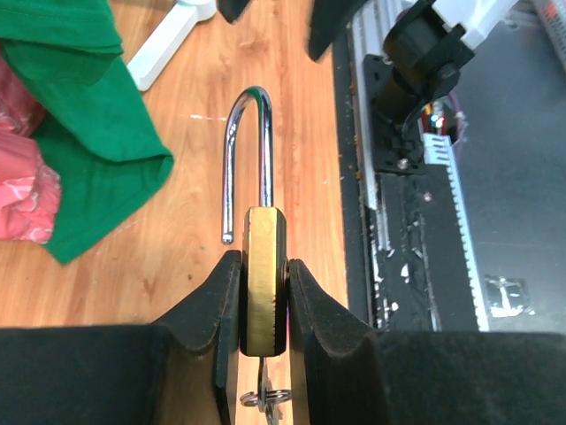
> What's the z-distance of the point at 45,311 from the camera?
0.338 m
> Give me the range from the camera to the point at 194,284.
0.377 m
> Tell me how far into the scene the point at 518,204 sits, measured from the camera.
0.507 m
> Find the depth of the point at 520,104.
0.594 m
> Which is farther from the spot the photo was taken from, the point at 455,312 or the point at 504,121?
the point at 504,121
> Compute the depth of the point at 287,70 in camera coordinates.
0.529 m
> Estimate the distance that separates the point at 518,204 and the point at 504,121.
0.139 m
